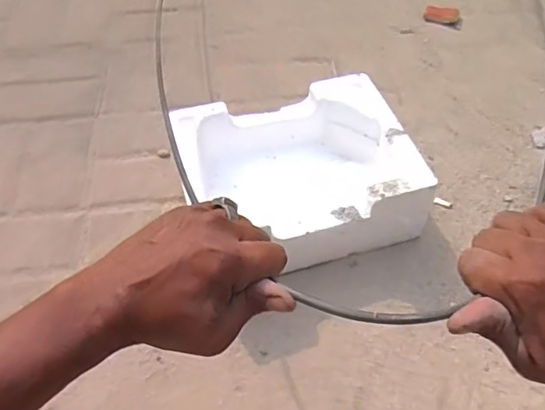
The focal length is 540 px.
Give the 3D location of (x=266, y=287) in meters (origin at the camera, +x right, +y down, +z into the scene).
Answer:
(-0.004, 0.049, 0.317)

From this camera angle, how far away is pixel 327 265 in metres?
0.725

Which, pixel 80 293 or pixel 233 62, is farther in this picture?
pixel 233 62

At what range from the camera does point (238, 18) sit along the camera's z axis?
106.0cm

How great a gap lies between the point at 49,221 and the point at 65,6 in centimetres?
56.3

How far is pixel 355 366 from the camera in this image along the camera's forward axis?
2.107 feet

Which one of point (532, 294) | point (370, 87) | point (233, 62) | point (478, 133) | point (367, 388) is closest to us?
point (532, 294)

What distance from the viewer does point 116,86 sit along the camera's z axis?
3.137 ft

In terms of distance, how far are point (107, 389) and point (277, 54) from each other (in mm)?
665

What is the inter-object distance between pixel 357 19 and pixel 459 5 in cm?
20.7

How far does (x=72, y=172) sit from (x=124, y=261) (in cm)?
57.2

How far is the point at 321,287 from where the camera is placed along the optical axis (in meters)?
0.721

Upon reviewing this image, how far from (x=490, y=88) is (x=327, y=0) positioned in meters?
0.382

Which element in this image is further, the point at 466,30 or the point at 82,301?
the point at 466,30

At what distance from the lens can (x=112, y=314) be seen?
1.028 feet

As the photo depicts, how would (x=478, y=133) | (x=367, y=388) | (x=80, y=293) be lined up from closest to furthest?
(x=80, y=293) < (x=367, y=388) < (x=478, y=133)

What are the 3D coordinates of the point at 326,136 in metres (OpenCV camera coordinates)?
(0.081, -0.103, 0.808)

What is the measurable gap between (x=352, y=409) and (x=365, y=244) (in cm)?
20.7

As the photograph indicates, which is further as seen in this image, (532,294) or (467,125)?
(467,125)

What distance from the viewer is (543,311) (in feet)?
0.948

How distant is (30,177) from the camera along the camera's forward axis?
83.7 cm

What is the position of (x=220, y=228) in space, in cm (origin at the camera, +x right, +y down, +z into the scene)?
(-3.2, 1.4, 32.5)

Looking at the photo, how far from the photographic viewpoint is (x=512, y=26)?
3.295ft
